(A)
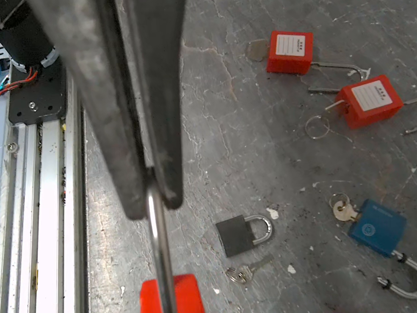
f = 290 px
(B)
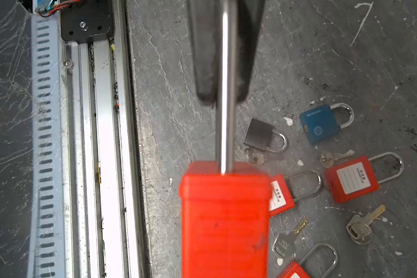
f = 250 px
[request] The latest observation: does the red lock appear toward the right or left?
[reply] Right
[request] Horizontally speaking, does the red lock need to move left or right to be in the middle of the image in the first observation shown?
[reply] Left
